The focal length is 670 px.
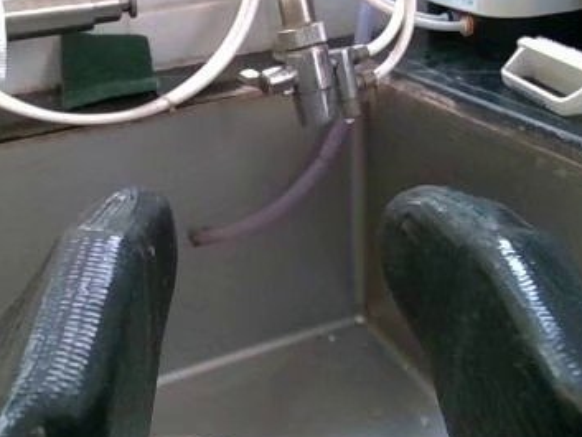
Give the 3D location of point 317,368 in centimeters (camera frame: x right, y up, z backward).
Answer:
(1.9, -11.6, -51.5)

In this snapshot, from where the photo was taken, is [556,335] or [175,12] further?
[175,12]

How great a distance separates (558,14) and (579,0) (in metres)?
0.014

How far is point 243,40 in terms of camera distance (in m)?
0.446

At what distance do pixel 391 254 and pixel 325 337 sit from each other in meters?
0.450

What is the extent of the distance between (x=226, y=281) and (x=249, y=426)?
4.11 inches

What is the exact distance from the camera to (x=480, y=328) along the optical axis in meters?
0.076

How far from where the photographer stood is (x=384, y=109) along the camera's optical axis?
449 millimetres

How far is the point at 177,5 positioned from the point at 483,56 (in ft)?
0.711

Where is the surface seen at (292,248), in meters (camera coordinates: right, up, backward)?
(0.000, -0.023, -0.510)

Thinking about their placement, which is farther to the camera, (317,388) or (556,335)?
(317,388)

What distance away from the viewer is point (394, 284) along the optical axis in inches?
4.17

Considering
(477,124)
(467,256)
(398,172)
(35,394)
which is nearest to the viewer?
(35,394)

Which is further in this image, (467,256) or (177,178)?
(177,178)

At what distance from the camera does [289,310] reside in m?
0.533

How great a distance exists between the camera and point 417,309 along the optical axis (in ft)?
0.321

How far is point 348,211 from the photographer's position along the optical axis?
1.694 feet

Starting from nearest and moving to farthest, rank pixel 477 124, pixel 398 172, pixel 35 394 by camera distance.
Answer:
pixel 35 394
pixel 477 124
pixel 398 172

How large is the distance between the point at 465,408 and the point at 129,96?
1.209 ft

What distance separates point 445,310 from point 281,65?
265 millimetres

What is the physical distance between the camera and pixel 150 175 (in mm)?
438

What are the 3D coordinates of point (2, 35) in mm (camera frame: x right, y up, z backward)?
(-164, 104, -352)

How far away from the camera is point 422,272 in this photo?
0.308 feet
